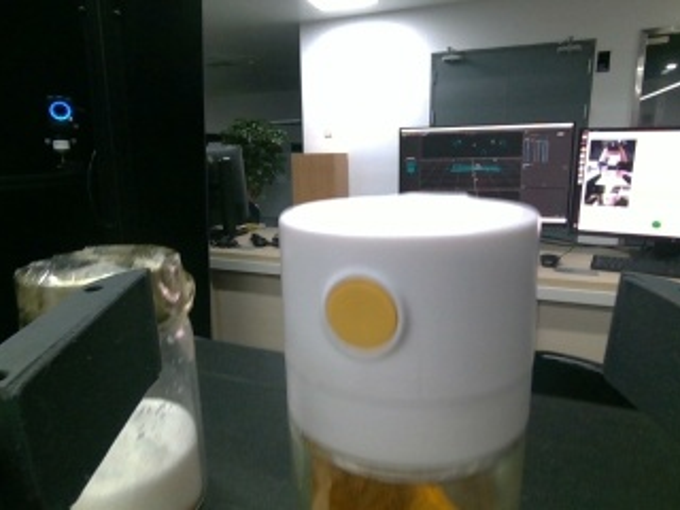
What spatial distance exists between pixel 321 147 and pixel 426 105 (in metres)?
0.86

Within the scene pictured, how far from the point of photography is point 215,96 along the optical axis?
158.91 inches

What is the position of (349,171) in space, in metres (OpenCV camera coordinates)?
(0.071, -0.638, 3.526)

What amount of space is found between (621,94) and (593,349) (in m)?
1.86

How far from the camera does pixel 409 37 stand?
304.4cm

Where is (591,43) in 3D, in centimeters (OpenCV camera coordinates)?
(139.8, -117.6, 255.7)

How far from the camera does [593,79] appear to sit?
2573 mm

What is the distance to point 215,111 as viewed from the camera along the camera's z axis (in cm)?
410.5

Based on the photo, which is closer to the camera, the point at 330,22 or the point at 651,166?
the point at 651,166

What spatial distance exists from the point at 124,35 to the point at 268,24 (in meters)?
2.35

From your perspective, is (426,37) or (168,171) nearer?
(168,171)

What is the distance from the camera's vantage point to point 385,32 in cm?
310.9

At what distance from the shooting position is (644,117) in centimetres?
255.4

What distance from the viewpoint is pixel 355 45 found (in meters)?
3.23

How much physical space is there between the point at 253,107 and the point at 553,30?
2373mm

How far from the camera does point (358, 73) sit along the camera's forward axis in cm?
326.4

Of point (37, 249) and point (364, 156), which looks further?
point (364, 156)

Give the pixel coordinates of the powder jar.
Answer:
(145, 468)
